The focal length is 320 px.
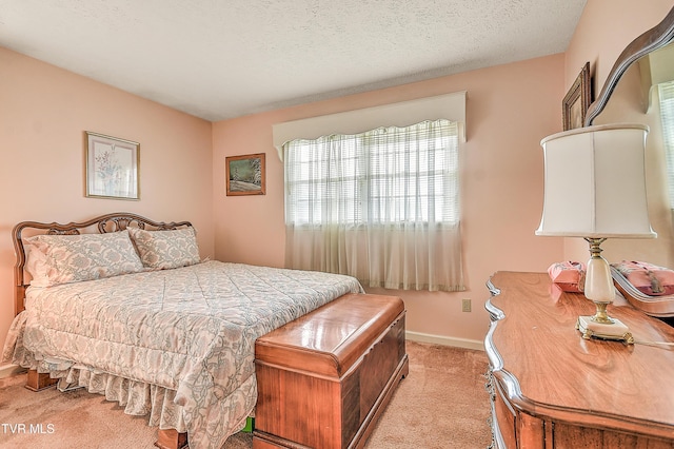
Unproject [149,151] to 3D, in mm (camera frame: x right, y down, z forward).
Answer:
(-2074, -808, 3518)

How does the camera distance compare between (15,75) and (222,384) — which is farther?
(15,75)

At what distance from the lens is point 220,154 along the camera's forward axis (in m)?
4.29

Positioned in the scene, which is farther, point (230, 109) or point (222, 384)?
point (230, 109)

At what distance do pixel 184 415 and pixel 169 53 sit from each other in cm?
261

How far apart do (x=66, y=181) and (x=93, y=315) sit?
1613 mm

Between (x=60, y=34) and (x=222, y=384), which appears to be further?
(x=60, y=34)

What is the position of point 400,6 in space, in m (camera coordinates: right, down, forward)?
(0.41, -1.40, 2.05)

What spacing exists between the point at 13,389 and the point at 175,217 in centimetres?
204

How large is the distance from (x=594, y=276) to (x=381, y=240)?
232 centimetres

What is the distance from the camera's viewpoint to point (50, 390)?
2.23 meters

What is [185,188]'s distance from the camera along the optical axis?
13.0 feet

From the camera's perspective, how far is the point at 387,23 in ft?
7.29

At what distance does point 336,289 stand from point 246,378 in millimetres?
1008

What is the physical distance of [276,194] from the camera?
3.90 metres

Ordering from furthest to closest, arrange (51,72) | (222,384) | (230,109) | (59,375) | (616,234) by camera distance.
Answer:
(230,109), (51,72), (59,375), (222,384), (616,234)

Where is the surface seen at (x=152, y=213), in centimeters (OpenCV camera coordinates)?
(-206, -12, 355)

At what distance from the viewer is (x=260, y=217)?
4.02 meters

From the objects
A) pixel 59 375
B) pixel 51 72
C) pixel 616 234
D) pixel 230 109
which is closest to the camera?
pixel 616 234

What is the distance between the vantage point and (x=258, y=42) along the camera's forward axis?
7.99 feet

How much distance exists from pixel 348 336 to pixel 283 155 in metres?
2.61

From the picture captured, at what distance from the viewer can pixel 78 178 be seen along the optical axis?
114 inches

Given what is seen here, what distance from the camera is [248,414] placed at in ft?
5.02
